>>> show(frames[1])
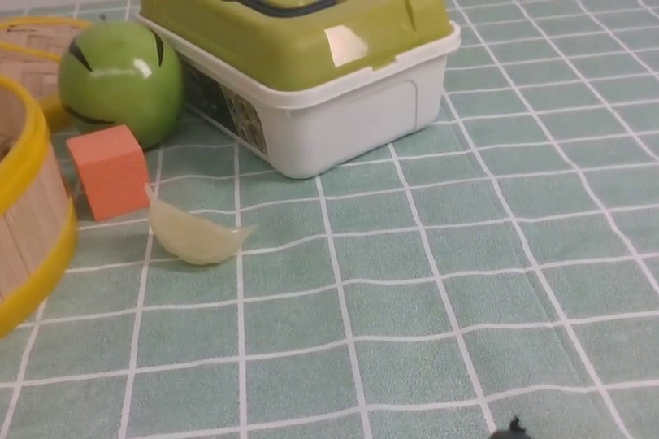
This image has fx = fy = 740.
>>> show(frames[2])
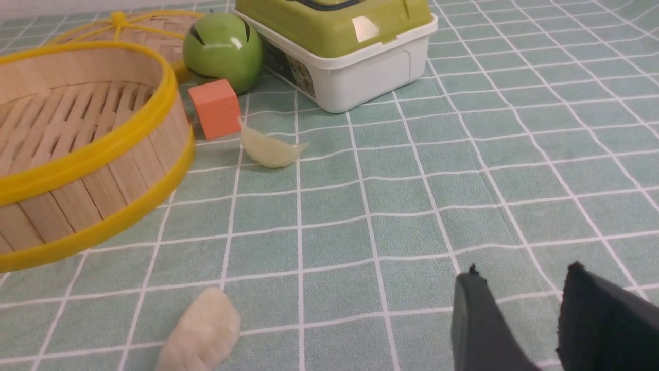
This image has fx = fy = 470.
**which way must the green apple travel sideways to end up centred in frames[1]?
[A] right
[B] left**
A

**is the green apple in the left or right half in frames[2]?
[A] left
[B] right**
A

